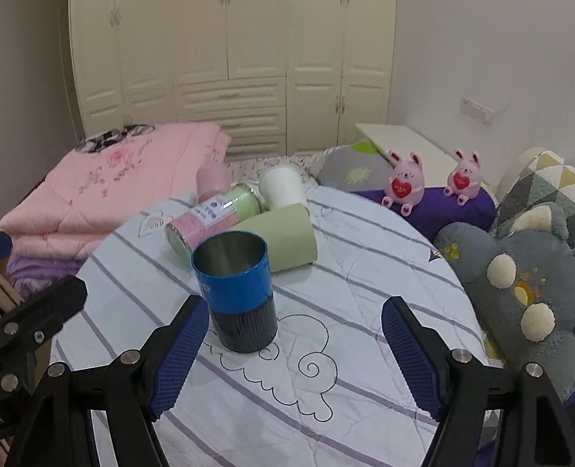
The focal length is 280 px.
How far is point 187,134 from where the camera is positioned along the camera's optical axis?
4.210 ft

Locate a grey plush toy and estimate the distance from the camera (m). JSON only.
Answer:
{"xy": [531, 280], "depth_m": 0.490}

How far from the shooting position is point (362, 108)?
1922 mm

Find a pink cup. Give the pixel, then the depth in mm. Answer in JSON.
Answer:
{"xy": [212, 180], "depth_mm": 438}

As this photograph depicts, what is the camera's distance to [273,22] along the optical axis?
147.2 cm

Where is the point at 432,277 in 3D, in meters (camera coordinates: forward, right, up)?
(0.340, 0.193, -0.059)

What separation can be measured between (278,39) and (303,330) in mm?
1877

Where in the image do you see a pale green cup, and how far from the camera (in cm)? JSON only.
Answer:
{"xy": [283, 237], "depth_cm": 32.0}

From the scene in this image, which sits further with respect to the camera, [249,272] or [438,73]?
[438,73]

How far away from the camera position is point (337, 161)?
131.4 centimetres

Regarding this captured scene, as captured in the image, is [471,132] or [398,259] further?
[471,132]

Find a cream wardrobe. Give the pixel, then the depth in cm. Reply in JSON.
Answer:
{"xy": [230, 28], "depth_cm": 145.8}

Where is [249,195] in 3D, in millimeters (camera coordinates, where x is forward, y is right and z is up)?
(393, -54, 53)

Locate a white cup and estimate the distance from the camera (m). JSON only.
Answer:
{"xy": [283, 186], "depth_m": 0.410}

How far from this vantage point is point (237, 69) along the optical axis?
1642 millimetres

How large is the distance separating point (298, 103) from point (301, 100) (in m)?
0.03

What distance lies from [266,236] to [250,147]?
5.906 ft

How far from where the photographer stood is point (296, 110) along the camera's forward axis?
6.154 ft

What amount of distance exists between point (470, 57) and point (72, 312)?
5.186 feet

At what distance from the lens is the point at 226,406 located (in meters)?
0.22

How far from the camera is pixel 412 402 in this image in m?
0.21

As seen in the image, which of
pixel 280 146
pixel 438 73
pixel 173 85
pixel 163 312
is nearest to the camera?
pixel 163 312
